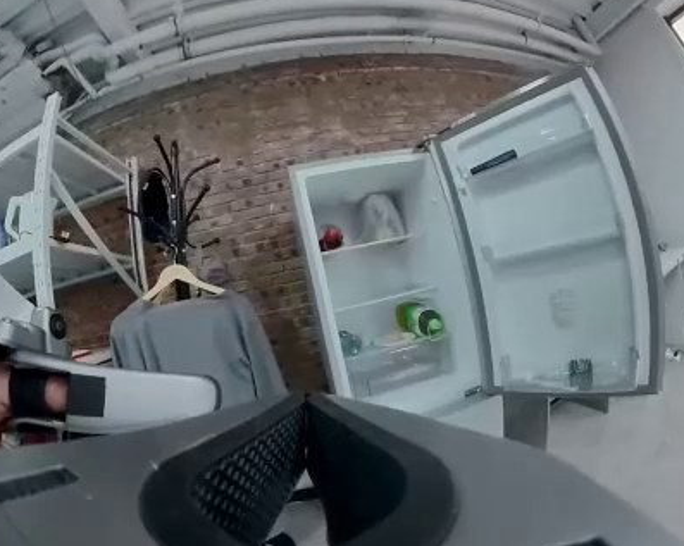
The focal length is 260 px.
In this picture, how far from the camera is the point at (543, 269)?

60.1 centimeters.

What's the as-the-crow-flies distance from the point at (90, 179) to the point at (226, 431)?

159.3 centimeters.

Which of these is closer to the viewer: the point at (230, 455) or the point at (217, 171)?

The point at (230, 455).

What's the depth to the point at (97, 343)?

104.7 centimeters.

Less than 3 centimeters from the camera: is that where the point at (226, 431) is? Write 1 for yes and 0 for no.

0

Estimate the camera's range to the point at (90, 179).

92.8 centimeters.

